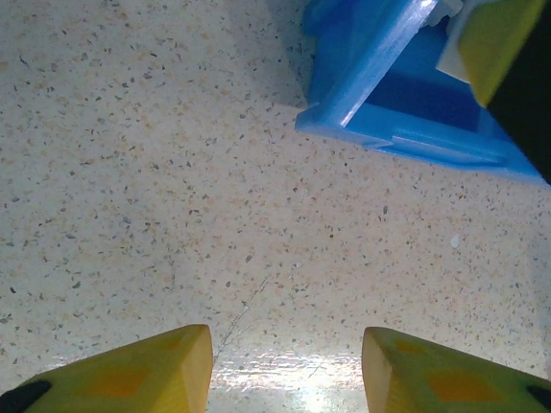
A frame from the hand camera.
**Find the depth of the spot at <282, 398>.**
235 millimetres

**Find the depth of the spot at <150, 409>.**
56 millimetres

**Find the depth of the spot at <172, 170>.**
203 millimetres

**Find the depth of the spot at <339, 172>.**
232 millimetres

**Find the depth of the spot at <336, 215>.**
234 millimetres

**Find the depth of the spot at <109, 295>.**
199 millimetres

